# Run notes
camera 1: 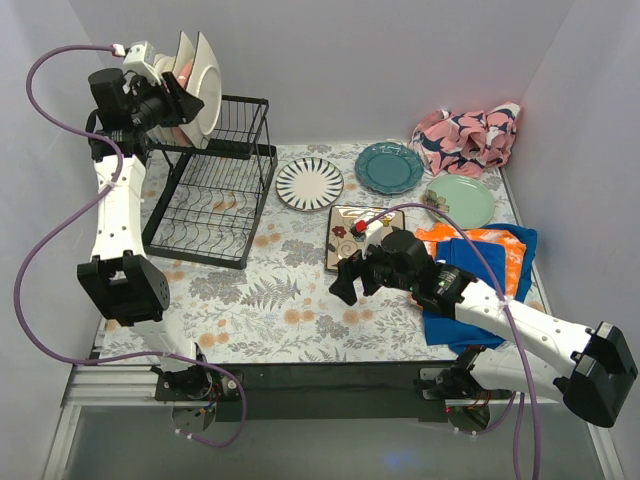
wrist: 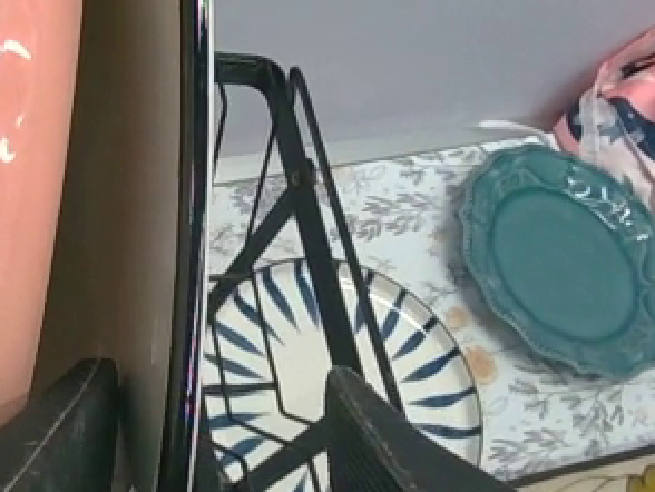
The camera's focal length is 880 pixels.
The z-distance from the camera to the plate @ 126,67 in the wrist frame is 140 mm.
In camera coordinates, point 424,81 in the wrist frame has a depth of 689 mm.
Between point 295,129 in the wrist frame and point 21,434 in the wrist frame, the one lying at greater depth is point 295,129 in the wrist frame.
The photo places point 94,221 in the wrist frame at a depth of 149 mm.
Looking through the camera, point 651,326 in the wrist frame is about 710 mm away.
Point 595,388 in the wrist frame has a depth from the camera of 679 mm.
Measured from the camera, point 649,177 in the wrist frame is 770 mm away.
